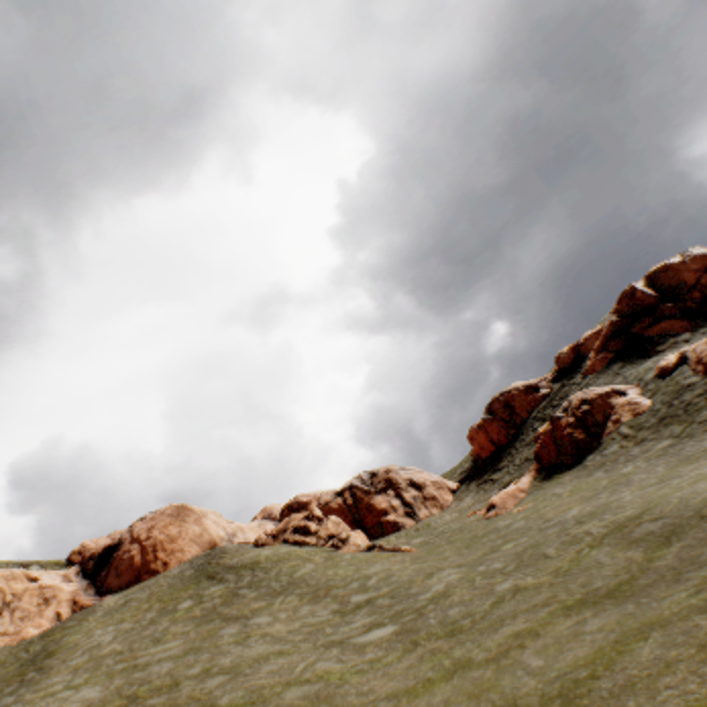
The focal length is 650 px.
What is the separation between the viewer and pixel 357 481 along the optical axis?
4663cm

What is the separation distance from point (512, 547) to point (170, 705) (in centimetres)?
1259

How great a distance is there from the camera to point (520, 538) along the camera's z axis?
24.1 metres

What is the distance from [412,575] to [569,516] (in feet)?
20.2

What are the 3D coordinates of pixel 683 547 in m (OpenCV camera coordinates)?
(7.30, 4.41, 14.97)

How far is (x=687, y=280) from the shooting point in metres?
40.0

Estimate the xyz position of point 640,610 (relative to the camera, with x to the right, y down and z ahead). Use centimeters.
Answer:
(563, 516, 1315)

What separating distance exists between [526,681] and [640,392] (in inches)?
955

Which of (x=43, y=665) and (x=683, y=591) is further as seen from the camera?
(x=43, y=665)

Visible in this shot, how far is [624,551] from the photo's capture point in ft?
55.3

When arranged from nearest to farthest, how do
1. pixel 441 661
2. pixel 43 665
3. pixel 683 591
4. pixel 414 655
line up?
pixel 683 591, pixel 441 661, pixel 414 655, pixel 43 665

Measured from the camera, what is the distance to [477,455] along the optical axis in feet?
165

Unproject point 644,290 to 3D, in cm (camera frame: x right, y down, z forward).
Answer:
(1746, -358, 4134)

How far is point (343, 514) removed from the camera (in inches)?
1733

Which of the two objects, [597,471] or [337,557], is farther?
[337,557]

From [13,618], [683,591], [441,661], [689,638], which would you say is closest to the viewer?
[689,638]

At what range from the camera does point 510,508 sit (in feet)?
107

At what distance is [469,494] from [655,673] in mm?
33828

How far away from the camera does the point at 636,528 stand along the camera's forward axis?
1791 centimetres

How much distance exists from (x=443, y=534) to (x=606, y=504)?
12.7 meters

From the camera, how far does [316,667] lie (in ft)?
58.0

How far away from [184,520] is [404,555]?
22638 millimetres
